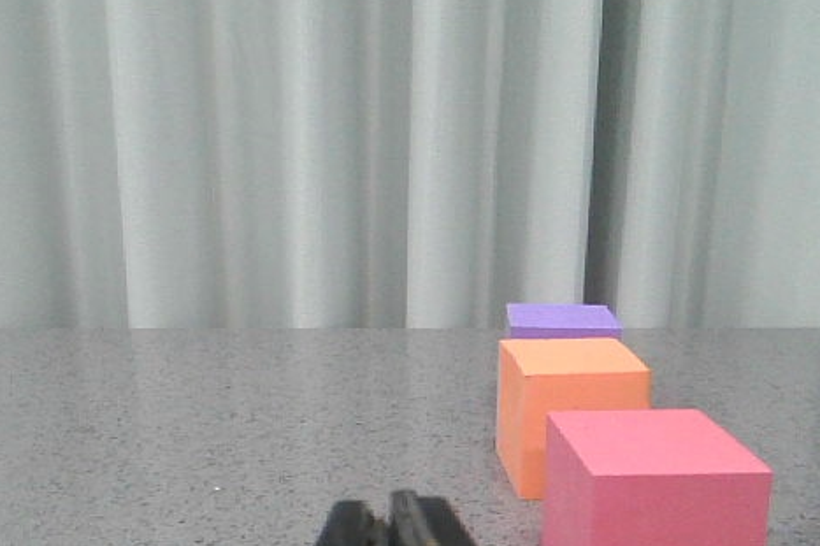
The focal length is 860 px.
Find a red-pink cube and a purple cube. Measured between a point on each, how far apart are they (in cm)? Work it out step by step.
Red-pink cube: pixel (659, 499), depth ≈ 28.4 cm
Purple cube: pixel (531, 320), depth ≈ 48.8 cm
Offset in the image plane ≈ 6.9 cm
Depth offset = 48.8 − 28.4 = 20.4 cm
Straight-line distance = √(offset in the image plane² + depth offset²) = √(6.9² + 20.4²) = 21.5 cm
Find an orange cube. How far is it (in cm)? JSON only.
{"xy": [546, 376], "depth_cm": 38.5}
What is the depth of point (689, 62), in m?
0.67
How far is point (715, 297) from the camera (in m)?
0.74
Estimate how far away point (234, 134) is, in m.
0.70
